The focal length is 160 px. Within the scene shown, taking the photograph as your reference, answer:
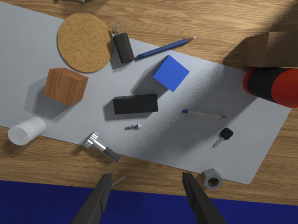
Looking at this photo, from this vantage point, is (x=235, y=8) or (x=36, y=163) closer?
(x=235, y=8)

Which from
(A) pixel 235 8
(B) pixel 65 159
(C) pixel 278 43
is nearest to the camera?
(C) pixel 278 43

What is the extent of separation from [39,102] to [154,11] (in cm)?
28.3

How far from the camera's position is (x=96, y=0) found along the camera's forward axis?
282mm

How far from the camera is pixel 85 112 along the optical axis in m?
0.340

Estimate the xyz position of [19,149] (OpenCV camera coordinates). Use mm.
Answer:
(-293, 85, 372)

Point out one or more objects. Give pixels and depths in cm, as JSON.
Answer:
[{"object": "block", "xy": [135, 104], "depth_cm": 30.9}, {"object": "cube", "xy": [65, 85], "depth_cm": 27.6}, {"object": "bolt", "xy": [135, 126], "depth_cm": 34.1}, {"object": "key", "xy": [224, 135], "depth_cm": 34.8}, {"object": "pencil", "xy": [165, 48], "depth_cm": 29.4}, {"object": "plug", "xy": [123, 46], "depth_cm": 28.2}]

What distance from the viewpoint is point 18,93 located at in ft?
1.083

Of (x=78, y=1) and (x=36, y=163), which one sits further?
(x=36, y=163)

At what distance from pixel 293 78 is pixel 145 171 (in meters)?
0.317

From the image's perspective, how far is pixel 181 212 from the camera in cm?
148.5

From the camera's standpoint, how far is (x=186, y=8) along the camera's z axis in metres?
0.284

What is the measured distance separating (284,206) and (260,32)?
1810 mm

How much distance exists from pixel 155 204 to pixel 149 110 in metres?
1.413

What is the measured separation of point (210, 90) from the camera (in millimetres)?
323

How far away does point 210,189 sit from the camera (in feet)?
1.214

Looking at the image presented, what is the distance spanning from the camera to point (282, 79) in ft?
0.739

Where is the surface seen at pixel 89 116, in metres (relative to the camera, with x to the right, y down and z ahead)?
(-0.124, 0.008, 0.343)
